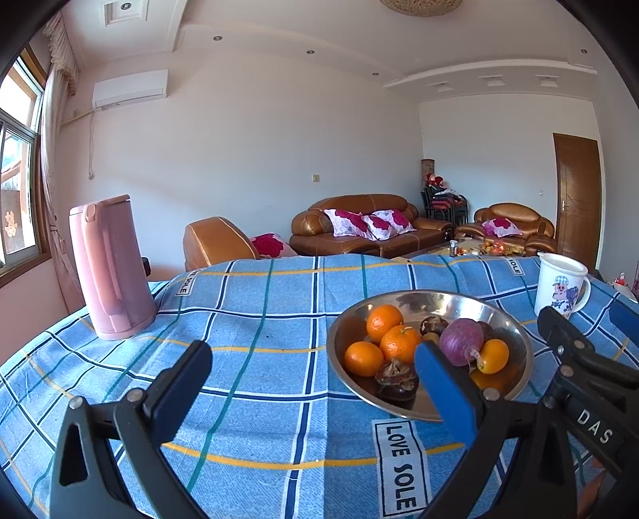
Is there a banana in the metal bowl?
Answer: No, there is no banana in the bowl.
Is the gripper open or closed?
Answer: Open
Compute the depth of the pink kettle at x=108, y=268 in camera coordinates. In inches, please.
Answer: 9.7 inches
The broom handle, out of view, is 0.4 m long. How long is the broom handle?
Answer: The broom handle is 0.4 m long.
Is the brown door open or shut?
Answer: Shut
